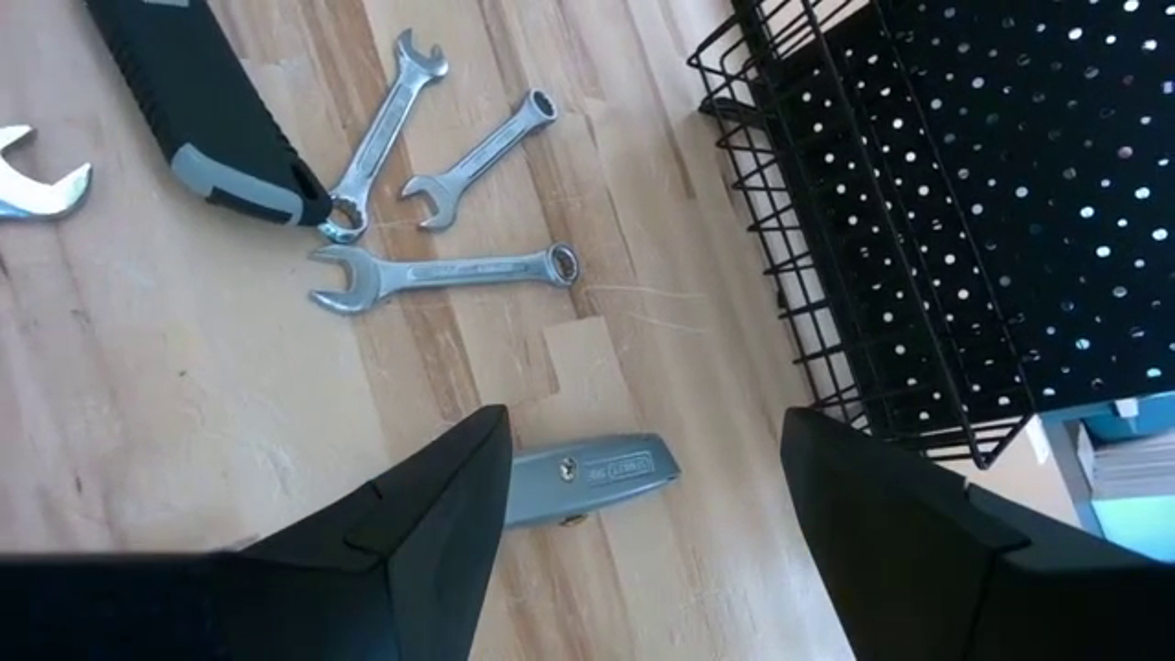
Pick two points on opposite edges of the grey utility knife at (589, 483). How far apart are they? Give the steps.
Actual span ≈ 2.9 cm
Edge pixels: (582, 439), (594, 509)
Span in pixels = √((594 - 582)² + (509 - 439)²) = 71 px
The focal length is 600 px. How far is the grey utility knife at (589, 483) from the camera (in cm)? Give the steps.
Distance from the camera = focal length × actual span / span in pixels = 600 × 2.9 / 71 = 24.5 cm
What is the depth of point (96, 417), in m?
0.16
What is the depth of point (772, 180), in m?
0.48
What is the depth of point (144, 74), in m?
0.17
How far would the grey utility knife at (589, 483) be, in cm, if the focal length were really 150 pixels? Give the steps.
Distance from the camera = focal length × actual span / span in pixels = 150 × 2.9 / 71 = 6.1 cm
